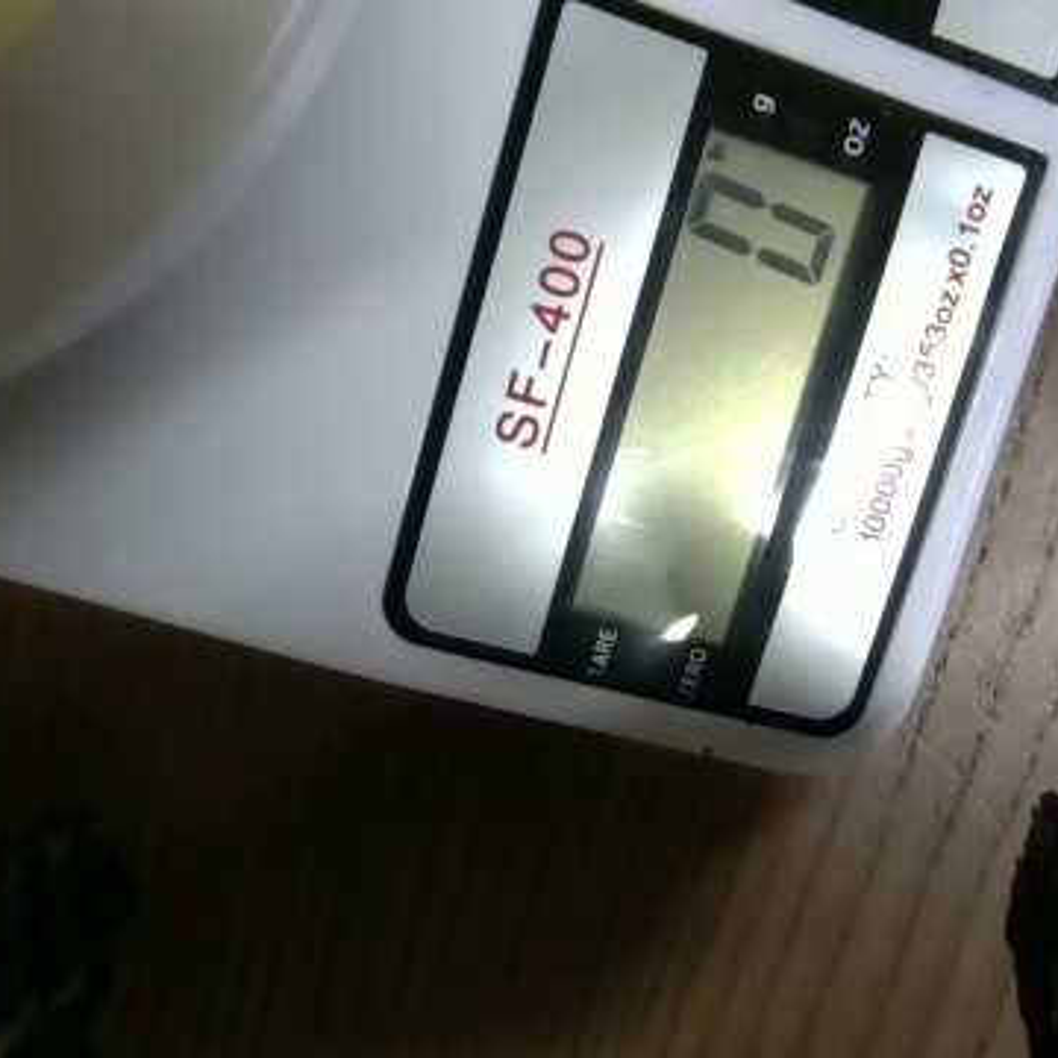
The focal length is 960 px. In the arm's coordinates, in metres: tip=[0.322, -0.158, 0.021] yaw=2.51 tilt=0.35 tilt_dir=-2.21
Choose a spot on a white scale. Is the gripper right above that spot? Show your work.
White scale: pixel (524, 439)
Spot straight below the gripper: (572, 761)
Offset right in the picture ≈ -0.005 m
Offset up in the picture ≈ 0.042 m
Picture right, in the arm's axes = (cos(yaw), sin(yaw)) = (cos(2.51), sin(2.51)) = (-0.807, 0.590)
Picture up, in the arm's axes = (-sin(yaw), cos(yaw)) = (-0.590, -0.807)
Move = offset right · picture right + offset up · picture up = -0.005 · (-0.807, 0.590) + 0.042 · (-0.590, -0.807) = (-0.021, -0.037) m
Goal = tip + move = (0.322, -0.158) + (-0.021, -0.037) = (0.301, -0.195) m
Distance to move = √((-0.021)² + (-0.037)²) = 0.043 m
Lined up (within 0.02 m)? 0.043 ≥ 0.02, so no
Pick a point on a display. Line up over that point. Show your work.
Display: pixel (771, 216)
Spot straight below the gripper: (572, 761)
Offset right in the picture ≈ 0.020 m
Offset up in the picture ≈ 0.066 m
Picture right, in the arm's axes = (cos(yaw), sin(yaw)) = (cos(2.51), sin(2.51)) = (-0.807, 0.590)
Picture up, in the arm's axes = (-sin(yaw), cos(yaw)) = (-0.590, -0.807)
Move = offset right · picture right + offset up · picture up = 0.020 · (-0.807, 0.590) + 0.066 · (-0.590, -0.807) = (-0.055, -0.041) m
Goal = tip + move = (0.322, -0.158) + (-0.055, -0.041) = (0.267, -0.199) m
Distance to move = √((-0.055)² + (-0.041)²) = 0.069 m
Lined up before the move (within 0.02 m)? 0.069 ≥ 0.02, so no
